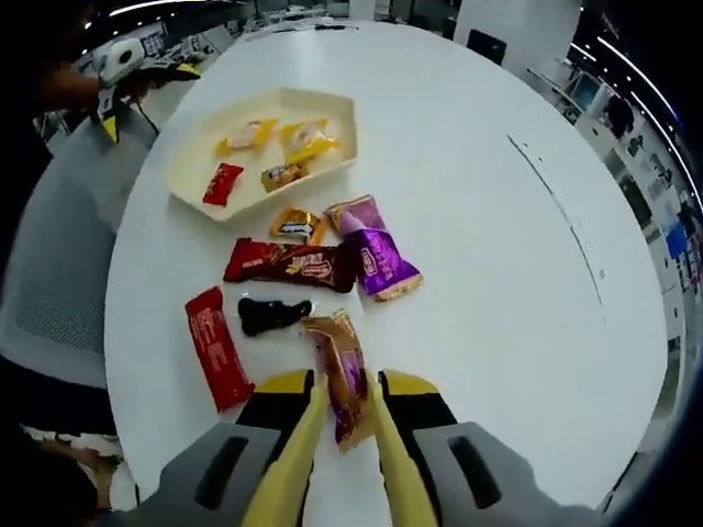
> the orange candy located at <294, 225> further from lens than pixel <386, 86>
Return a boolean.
false
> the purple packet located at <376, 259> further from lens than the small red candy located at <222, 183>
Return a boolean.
false
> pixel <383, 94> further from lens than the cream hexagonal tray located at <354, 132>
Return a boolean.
true
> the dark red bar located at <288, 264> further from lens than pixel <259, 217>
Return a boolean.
false
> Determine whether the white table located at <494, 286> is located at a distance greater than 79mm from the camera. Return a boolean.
true
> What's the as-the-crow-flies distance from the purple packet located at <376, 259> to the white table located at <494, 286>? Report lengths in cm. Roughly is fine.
11
